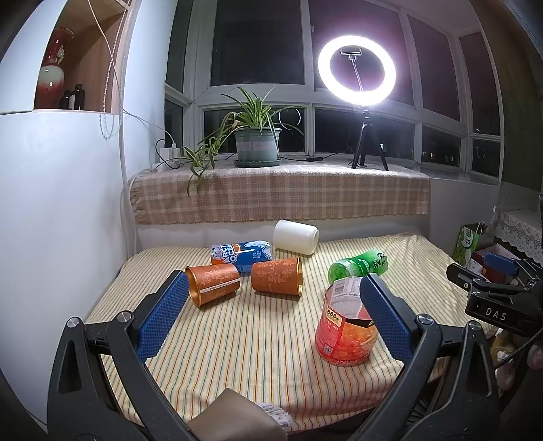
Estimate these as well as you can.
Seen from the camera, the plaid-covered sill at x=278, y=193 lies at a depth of 526 millimeters.
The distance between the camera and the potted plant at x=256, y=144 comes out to 575 millimeters.
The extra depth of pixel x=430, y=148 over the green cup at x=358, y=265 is 932 millimeters.
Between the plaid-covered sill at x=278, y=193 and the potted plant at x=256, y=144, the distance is 168 millimeters.
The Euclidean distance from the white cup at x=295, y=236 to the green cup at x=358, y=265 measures 176 millimeters.
